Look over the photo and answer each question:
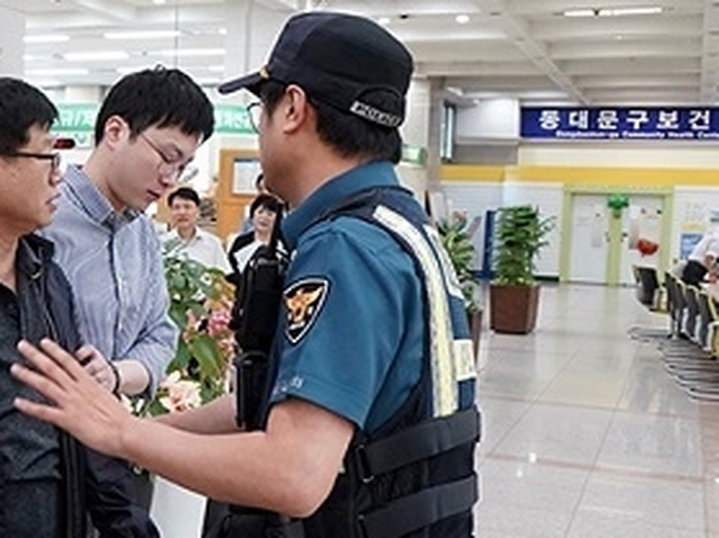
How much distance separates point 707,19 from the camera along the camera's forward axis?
14037mm

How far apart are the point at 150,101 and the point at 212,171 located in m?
17.6

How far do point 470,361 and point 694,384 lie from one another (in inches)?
395

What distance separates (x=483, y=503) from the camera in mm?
5889

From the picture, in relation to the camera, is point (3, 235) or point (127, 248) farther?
point (127, 248)

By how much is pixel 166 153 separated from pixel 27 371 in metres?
1.15

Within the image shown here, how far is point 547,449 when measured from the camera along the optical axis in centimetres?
743

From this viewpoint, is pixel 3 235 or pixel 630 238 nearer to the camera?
pixel 3 235

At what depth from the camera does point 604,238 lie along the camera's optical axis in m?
27.1

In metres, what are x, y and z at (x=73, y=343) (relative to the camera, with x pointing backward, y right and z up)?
(-1.86, -0.45, -0.12)

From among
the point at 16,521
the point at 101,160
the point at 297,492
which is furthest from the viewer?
the point at 101,160

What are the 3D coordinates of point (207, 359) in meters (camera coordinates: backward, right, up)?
(-4.21, -0.54, -0.32)

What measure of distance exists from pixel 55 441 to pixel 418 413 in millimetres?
619

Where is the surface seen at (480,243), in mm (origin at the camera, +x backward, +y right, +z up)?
(-26137, 2509, 513)

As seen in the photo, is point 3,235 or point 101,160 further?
point 101,160

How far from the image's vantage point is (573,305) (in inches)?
820

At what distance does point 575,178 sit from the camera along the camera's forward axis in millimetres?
26858

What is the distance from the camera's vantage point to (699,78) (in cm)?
2005

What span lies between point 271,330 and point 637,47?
16391mm

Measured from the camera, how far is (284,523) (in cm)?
136

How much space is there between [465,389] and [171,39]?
657 inches

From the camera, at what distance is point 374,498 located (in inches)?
54.2

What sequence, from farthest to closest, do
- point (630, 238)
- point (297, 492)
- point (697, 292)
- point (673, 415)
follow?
point (630, 238) → point (697, 292) → point (673, 415) → point (297, 492)
